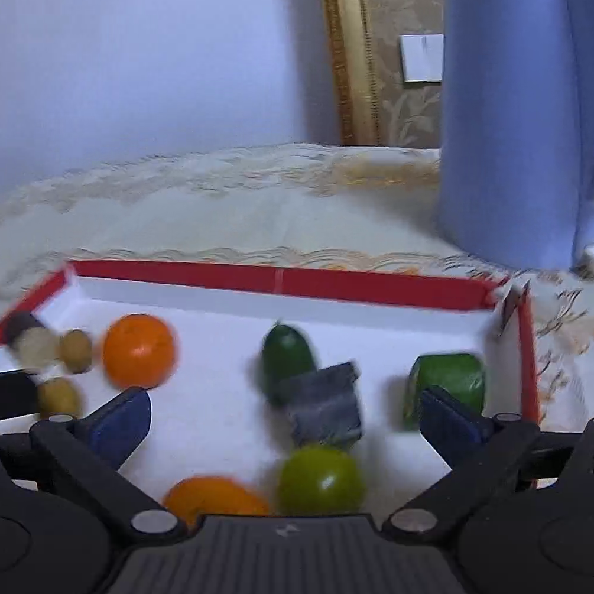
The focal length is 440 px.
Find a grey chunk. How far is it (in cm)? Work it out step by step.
Position in the image: (325, 409)
Opposite edges: (286, 419), (359, 402)
Span in the image = sqrt((359 - 286)^2 + (419 - 402)^2) = 75 px
True span ≈ 2.9 cm
Depth = focal length * true span / span in the image = 440 * 2.9 / 75 = 17.0 cm
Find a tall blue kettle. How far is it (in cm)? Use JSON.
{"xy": [538, 99], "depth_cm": 22.3}
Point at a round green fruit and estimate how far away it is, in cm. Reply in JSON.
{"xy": [320, 480], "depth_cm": 14.0}
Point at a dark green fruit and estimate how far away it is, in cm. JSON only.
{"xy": [287, 359], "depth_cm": 20.1}
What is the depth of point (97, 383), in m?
0.25
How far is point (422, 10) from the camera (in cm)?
65.6
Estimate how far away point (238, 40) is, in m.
0.81
